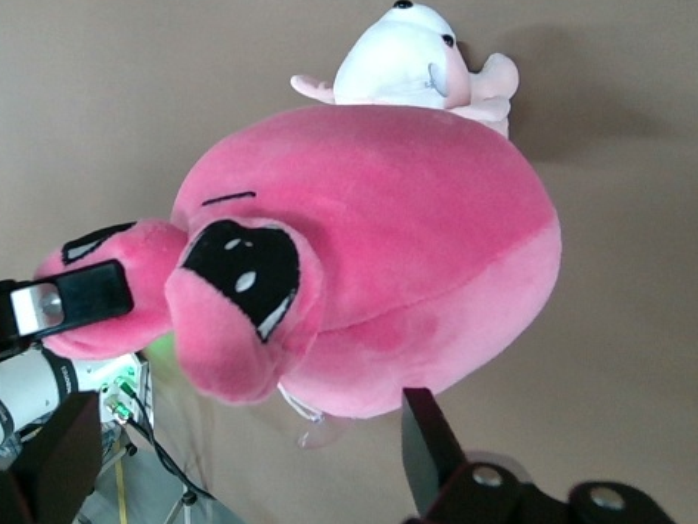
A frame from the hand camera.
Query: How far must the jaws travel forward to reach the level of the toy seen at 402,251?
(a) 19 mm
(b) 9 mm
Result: (a) 19 mm
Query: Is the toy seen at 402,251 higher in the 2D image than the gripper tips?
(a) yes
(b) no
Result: (a) yes
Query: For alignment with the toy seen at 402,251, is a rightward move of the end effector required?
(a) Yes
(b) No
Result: (a) Yes
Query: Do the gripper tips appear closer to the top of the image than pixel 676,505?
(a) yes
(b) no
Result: (a) yes
